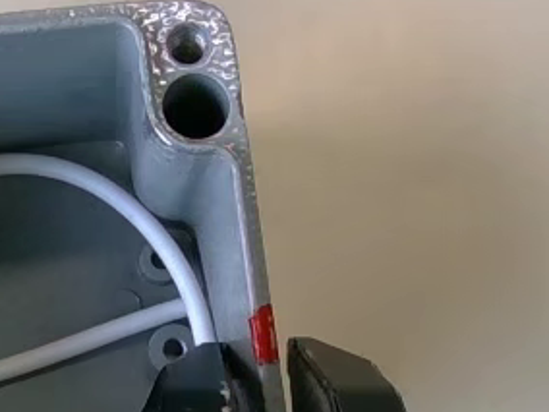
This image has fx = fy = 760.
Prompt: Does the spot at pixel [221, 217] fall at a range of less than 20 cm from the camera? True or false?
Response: true

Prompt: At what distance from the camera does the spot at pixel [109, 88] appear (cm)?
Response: 10.1 cm or so.

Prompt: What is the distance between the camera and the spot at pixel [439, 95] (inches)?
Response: 5.4 in.

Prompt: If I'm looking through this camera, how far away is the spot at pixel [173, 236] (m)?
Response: The spot at pixel [173, 236] sits about 0.112 m away.

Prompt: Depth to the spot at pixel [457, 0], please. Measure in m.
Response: Roughly 0.142 m from the viewpoint.

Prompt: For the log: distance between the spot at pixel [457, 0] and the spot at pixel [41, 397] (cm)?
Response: ~9.8 cm

